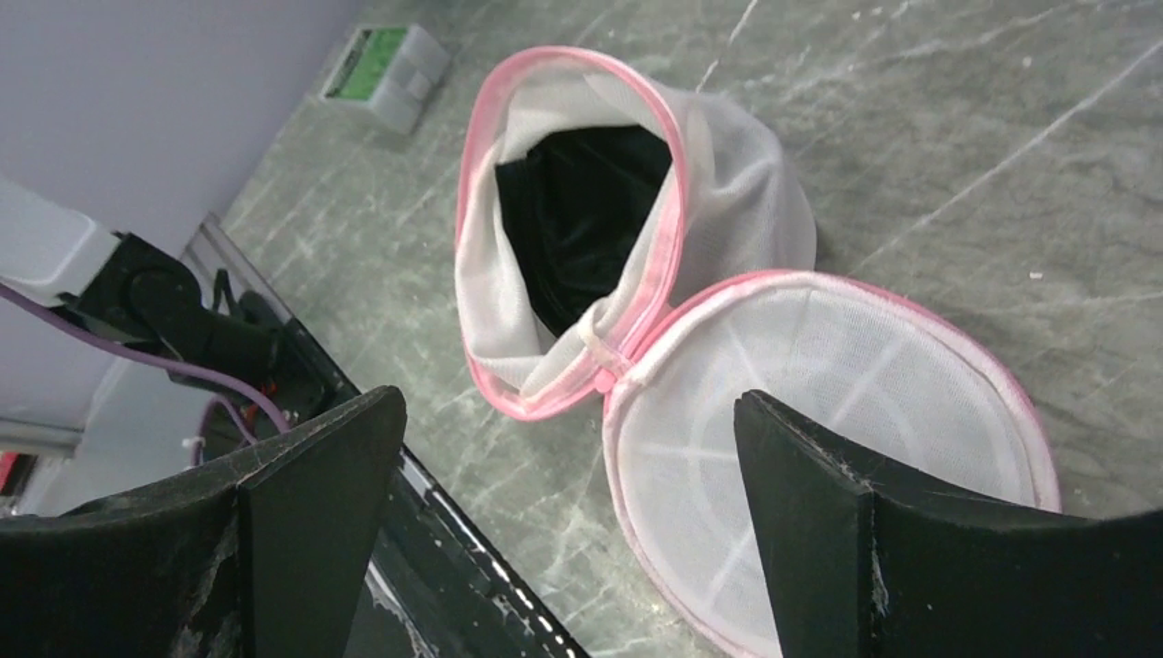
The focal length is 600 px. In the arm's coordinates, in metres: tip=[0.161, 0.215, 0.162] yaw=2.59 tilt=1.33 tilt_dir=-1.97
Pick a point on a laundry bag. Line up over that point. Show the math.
Laundry bag: pixel (720, 321)
Spot straight below the gripper: (762, 486)
Gap right in the picture ~ 0.008 m, ignoring height (the point only appears left of the landing spot because of the viewpoint)
Gap up in the picture ~ 0.057 m
Picture right, in the arm's axes = (cos(yaw), sin(yaw)) = (cos(2.59), sin(2.59)) = (-0.852, 0.524)
Picture up, in the arm's axes = (-sin(yaw), cos(yaw)) = (-0.524, -0.852)
Move = gap right * picture right + gap up * picture up = 0.008 * (-0.852, 0.524) + 0.057 * (-0.524, -0.852) = (-0.037, -0.044) m
Goal = tip + move = (0.161, 0.215) + (-0.037, -0.044) = (0.124, 0.171) m
Distance to move = sqrt((-0.037)**2 + (-0.044)**2) = 0.057 m
Already lined up (within 0.02 m)? 0.057 >= 0.02, so no
